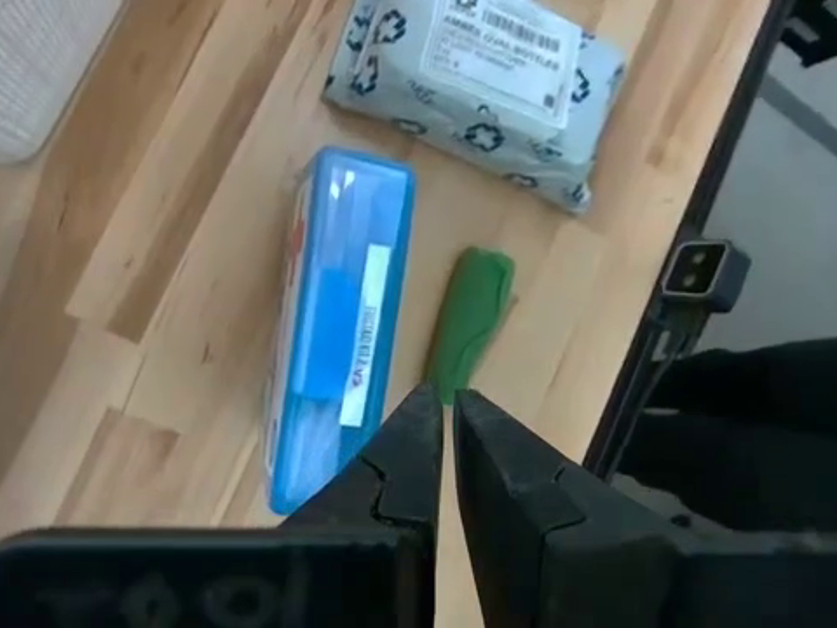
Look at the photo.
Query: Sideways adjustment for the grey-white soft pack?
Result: right: 36 mm
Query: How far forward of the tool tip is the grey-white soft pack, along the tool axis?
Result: ~276 mm
